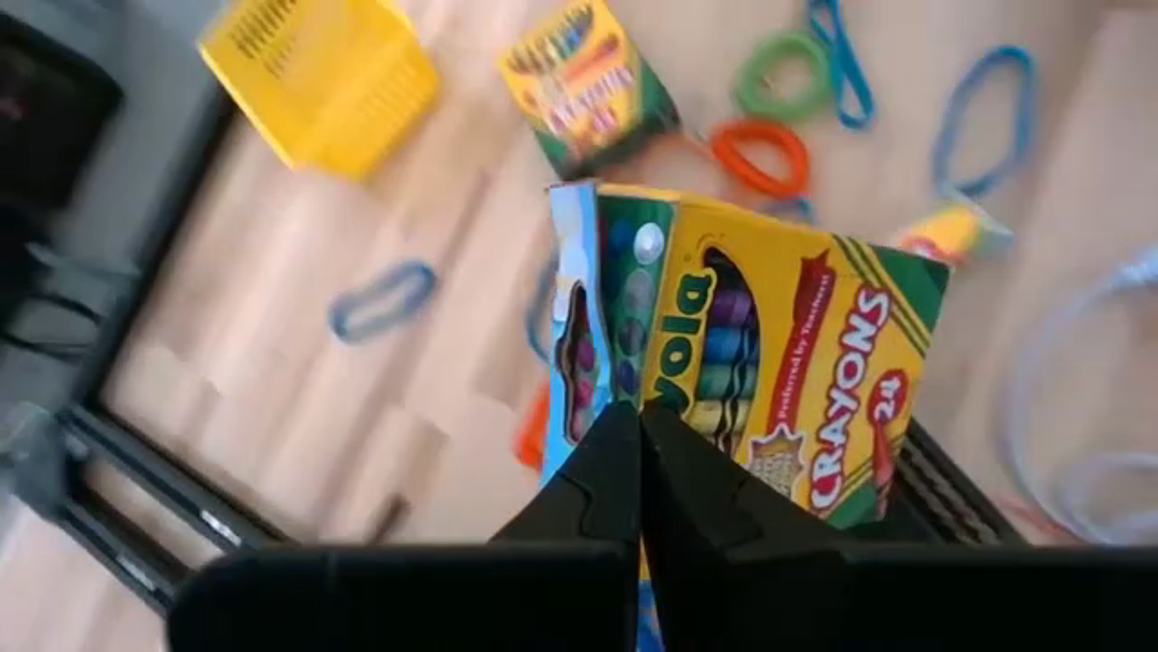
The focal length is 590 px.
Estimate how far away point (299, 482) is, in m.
0.37
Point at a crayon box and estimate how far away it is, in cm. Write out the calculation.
Location: (592, 100)
Edges: (530, 124), (637, 54)
Apparent size = √((637 - 530)² + (124 - 54)²) = 128 px
Actual size ≈ 7.0 cm
Depth = focal length × actual size / apparent size = 590 × 7.0 / 128 = 32.3 cm
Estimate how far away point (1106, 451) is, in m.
0.23
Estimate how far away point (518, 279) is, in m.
0.34
